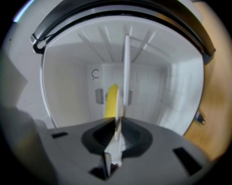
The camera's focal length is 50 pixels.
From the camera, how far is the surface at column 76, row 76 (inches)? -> Roughly 6.8 in.
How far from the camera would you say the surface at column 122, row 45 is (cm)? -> It's roughly 10.0 cm from the lens.
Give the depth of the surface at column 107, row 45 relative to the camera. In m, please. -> Somewhere near 0.097 m.
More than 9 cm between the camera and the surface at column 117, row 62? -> yes
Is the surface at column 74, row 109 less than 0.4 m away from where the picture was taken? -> yes
